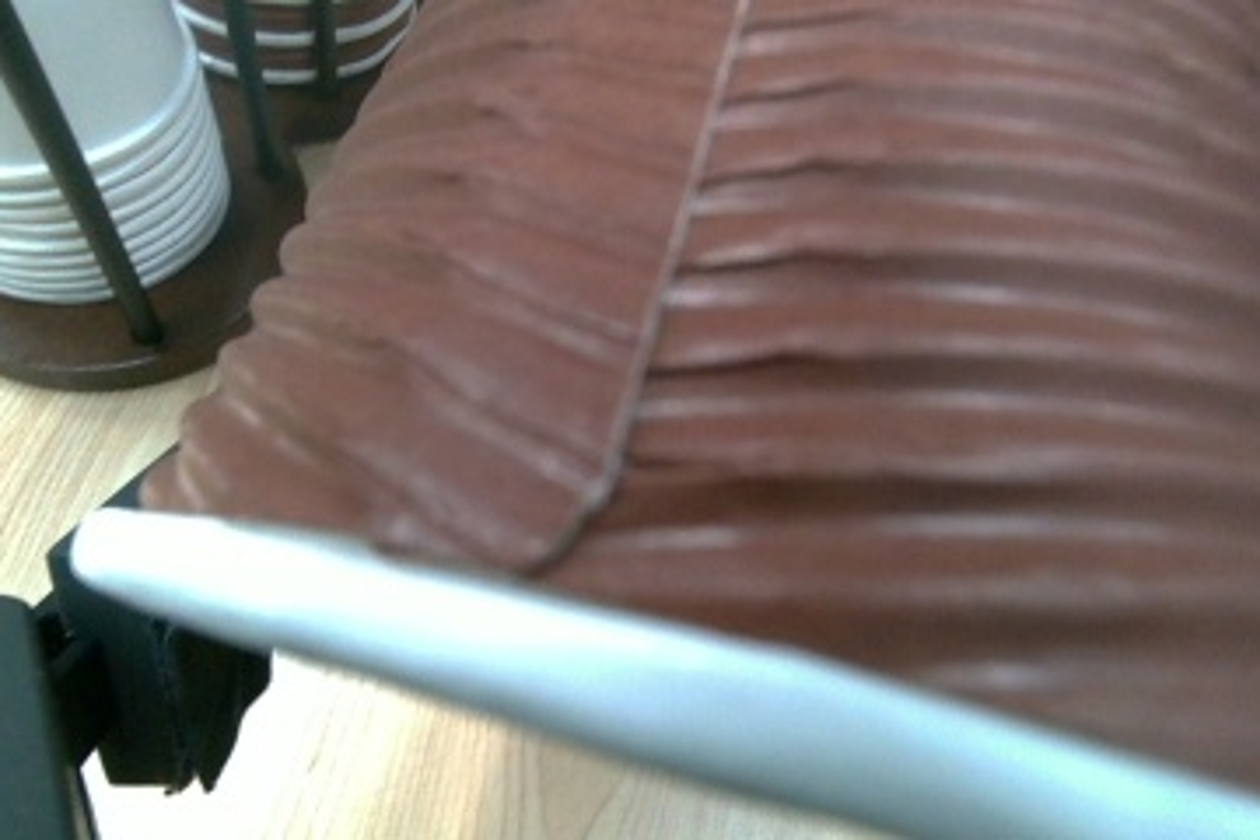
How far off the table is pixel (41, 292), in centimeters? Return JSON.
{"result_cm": 1.7}
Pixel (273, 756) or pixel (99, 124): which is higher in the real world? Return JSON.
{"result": "pixel (99, 124)"}
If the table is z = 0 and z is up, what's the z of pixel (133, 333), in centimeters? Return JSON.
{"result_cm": 1.7}
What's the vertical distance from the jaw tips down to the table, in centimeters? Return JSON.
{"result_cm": 9.5}
